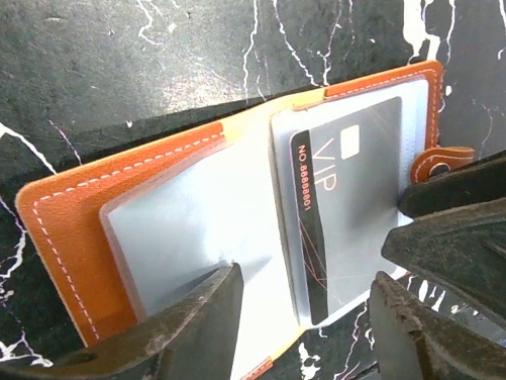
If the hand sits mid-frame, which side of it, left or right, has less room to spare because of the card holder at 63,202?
left
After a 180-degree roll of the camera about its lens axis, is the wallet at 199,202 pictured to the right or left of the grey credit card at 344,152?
right
